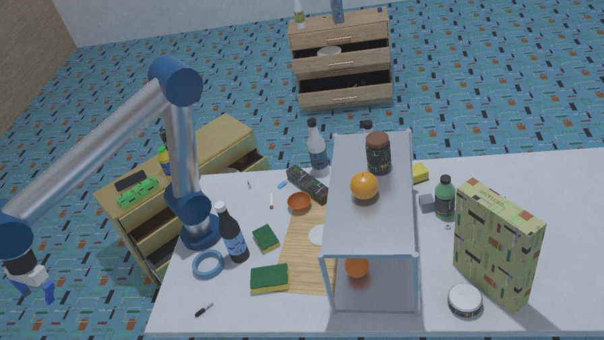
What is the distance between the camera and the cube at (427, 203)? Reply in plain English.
The camera depth at the cube at (427, 203) is 1.47 m.

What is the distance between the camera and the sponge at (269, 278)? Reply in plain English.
The camera depth at the sponge at (269, 278) is 1.37 m.

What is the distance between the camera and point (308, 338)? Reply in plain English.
The camera depth at point (308, 338) is 2.13 m.

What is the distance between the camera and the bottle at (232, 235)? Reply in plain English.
The camera depth at the bottle at (232, 235) is 1.39 m.

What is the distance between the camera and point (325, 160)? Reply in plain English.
The camera depth at point (325, 160) is 1.66 m.

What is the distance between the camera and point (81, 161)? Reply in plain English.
The camera depth at point (81, 161) is 1.19 m.

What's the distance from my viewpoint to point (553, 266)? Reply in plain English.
Seen from the camera, point (553, 266) lies at a depth of 1.28 m.

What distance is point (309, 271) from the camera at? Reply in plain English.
Point (309, 271) appears at a camera distance of 1.41 m.

